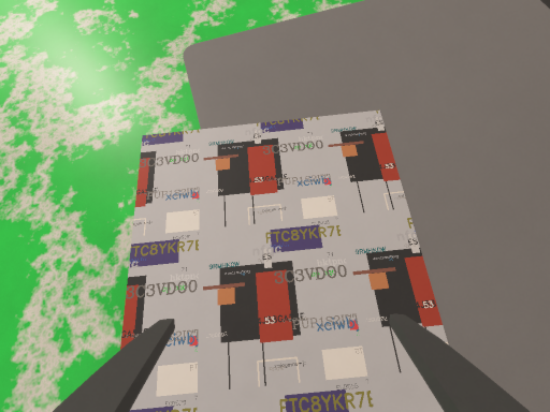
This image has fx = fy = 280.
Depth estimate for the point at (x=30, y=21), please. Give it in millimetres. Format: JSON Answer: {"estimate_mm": 315}
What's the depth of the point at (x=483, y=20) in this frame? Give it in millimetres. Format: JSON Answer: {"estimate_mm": 278}
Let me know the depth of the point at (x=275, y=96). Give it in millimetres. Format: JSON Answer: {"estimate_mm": 256}
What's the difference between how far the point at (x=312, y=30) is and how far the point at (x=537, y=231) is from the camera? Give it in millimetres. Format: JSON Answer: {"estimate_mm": 86}
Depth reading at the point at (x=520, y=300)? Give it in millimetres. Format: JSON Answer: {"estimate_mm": 182}
